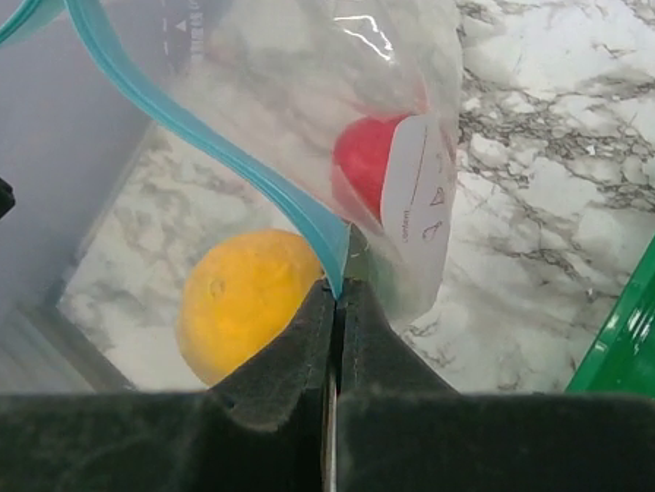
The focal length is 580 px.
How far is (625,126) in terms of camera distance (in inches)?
16.93

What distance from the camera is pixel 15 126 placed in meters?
0.64

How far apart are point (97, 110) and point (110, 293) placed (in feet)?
0.72

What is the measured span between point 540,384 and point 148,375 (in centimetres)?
39.1

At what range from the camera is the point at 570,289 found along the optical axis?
0.42 m

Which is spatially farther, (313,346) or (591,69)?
(591,69)

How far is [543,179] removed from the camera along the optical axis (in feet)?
1.49

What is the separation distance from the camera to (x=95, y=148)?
2.348 ft

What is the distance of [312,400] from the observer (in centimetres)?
7.6

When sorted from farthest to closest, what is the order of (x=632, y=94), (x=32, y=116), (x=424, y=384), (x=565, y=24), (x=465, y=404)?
(x=32, y=116) → (x=565, y=24) → (x=632, y=94) → (x=424, y=384) → (x=465, y=404)

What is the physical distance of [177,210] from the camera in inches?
25.34

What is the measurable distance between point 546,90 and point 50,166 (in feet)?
1.81

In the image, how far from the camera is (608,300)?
0.41 m

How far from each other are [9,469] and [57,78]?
2.294ft

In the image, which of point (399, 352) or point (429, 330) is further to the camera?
point (429, 330)

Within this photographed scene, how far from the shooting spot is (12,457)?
0.109 feet

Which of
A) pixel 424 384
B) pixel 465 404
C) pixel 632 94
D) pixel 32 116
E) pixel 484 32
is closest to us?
pixel 465 404

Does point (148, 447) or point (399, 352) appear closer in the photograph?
point (148, 447)

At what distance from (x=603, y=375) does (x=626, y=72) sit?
245mm

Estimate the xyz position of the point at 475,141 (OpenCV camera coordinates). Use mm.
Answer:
(130, -91, 490)

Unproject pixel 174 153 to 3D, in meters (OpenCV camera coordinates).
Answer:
(-0.175, -0.107, 0.668)

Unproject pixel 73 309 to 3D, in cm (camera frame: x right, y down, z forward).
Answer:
(-29.2, 7.3, 68.8)
